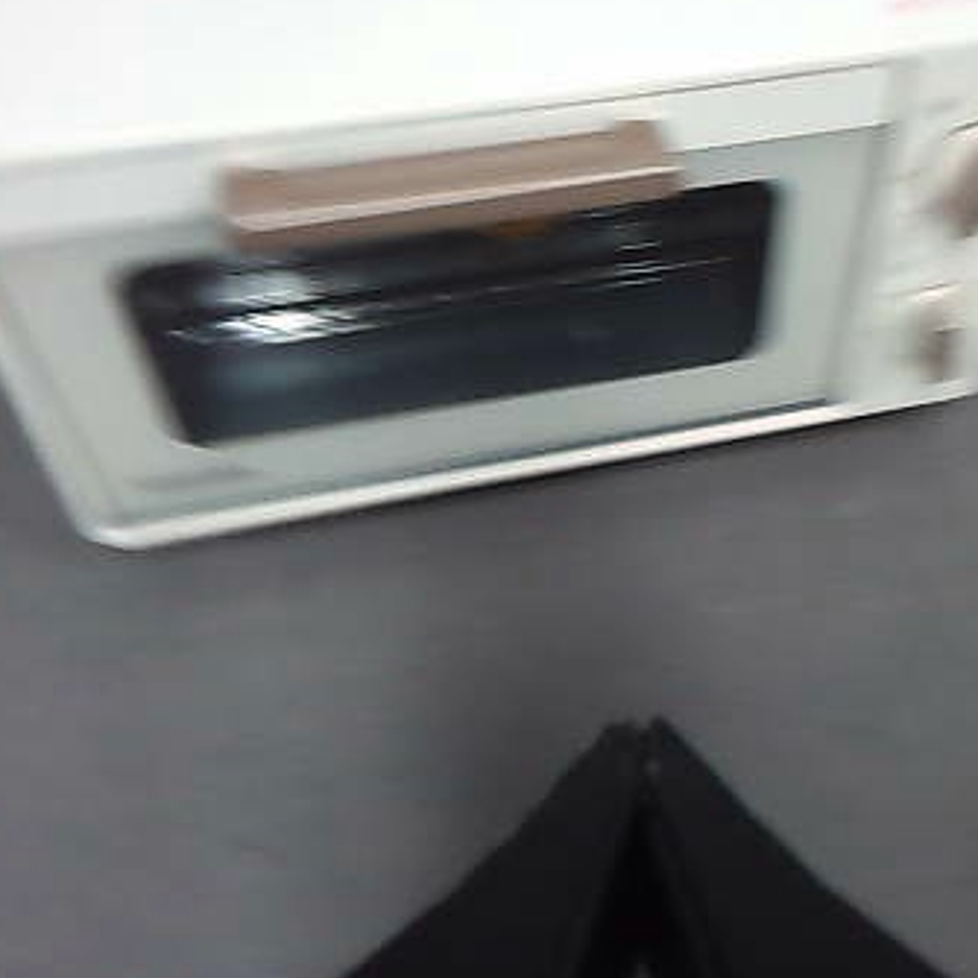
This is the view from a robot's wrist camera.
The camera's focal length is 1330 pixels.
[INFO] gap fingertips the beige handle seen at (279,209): 29.8cm
